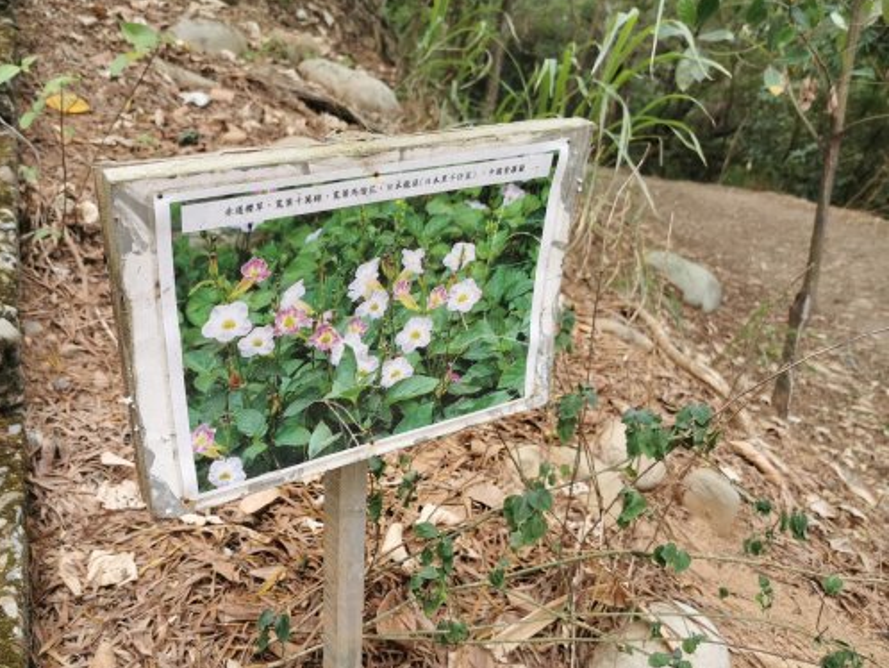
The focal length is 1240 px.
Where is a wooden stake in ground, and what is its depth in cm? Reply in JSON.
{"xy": [343, 588], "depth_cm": 105.6}
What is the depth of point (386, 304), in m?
0.937
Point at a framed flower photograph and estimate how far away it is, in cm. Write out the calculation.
Position in the image: (332, 300)
Opposite edges: (125, 372), (572, 208)
Apparent size = sqrt((572 - 125)^2 + (372 - 208)^2) = 476 px
Actual size ≈ 35.0 cm
Depth = focal length * actual size / apparent size = 1240 * 35.0 / 476 = 91.2 cm
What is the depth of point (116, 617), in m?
1.166
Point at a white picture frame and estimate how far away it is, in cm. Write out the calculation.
Position in the image: (300, 170)
Opposite edges: (122, 345), (586, 152)
Apparent size = sqrt((586 - 122)^2 + (345 - 152)^2) = 503 px
Actual size ≈ 34.8 cm
Depth = focal length * actual size / apparent size = 1240 * 34.8 / 503 = 85.8 cm
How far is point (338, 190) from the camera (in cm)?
87.1
